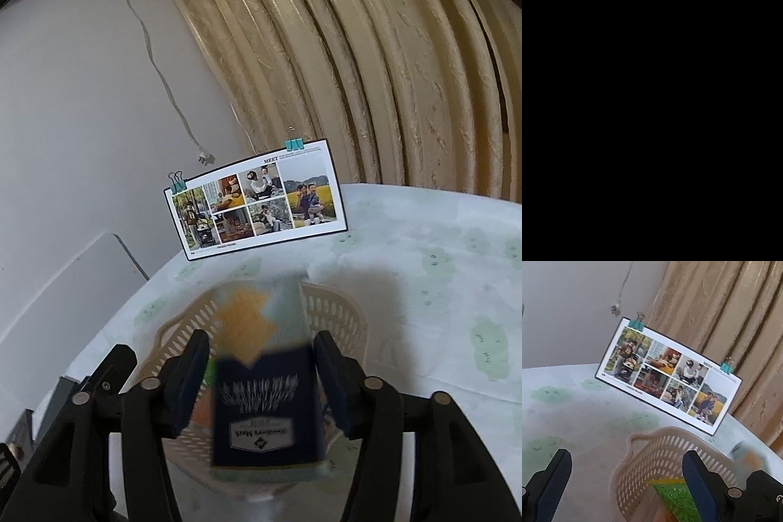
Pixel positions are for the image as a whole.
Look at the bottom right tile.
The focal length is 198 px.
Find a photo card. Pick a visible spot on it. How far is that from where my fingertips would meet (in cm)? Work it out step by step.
Where the fingertips would meet: at (625, 451), depth ≈ 13.1 cm
Photo card: at (667, 379), depth ≈ 39.8 cm
Forward = object depth - fingertip depth = 39.8 - 13.1 = 26.7 cm
Right of the fingertips ≈ 8.6 cm
Down from the fingertips ≈ -7.8 cm
Distance = sqrt(forward^2 + right^2 + down^2) = sqrt(26.7^2 + 8.6^2 + (-7.8)^2) = 29.1 cm
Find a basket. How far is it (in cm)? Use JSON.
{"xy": [657, 436], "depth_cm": 21.6}
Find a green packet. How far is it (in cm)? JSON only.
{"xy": [677, 501], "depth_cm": 16.1}
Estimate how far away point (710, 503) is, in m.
0.072
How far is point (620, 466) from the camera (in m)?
0.152
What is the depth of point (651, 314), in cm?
107.0
